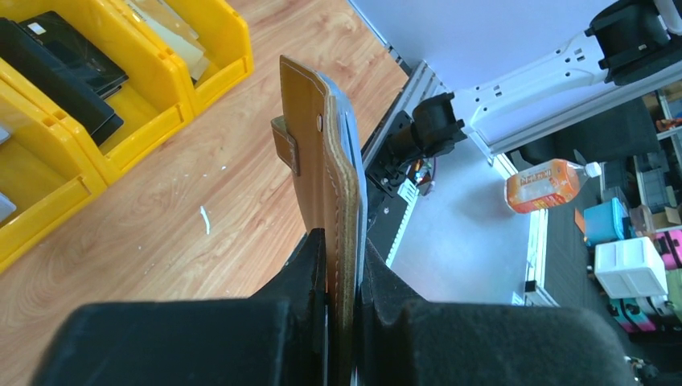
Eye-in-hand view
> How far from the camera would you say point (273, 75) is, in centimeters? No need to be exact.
approximately 53 cm
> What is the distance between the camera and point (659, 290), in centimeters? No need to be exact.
approximately 321 cm
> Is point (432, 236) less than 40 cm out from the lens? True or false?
false
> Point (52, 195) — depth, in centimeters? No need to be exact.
approximately 28 cm
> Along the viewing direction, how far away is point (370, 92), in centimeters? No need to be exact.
approximately 67 cm
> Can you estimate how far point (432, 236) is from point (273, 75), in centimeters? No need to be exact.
approximately 40 cm
